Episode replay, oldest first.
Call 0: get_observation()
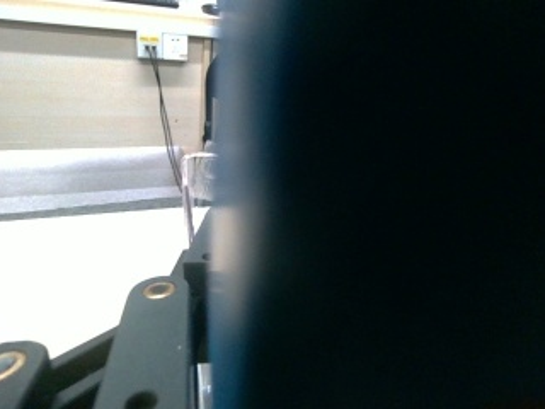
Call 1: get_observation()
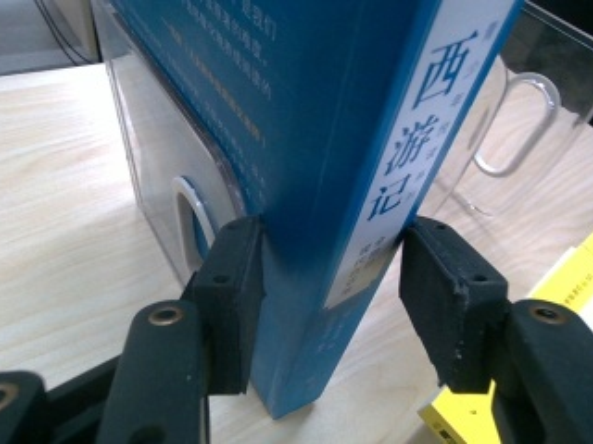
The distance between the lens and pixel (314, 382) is 0.2 metres.
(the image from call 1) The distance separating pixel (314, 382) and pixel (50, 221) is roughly 0.2 metres.
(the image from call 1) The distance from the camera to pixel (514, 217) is 0.3 metres.
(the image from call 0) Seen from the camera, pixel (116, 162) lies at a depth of 1.5 metres.
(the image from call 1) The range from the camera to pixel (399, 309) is 0.3 metres.
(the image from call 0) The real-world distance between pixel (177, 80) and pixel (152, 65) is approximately 0.1 metres.
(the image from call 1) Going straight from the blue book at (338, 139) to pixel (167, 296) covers 0.2 metres.
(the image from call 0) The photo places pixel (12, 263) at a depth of 0.3 metres.
